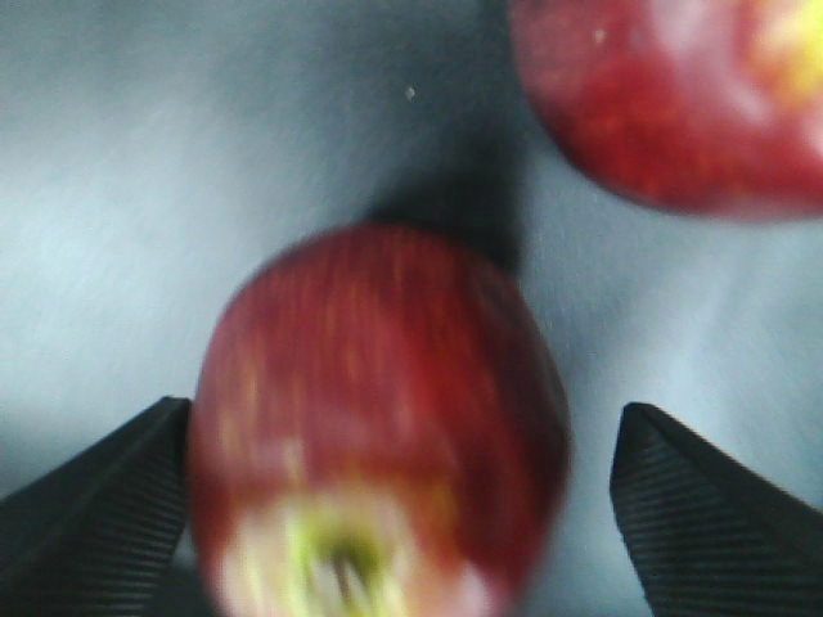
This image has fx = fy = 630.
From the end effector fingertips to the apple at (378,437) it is 0.033 m.
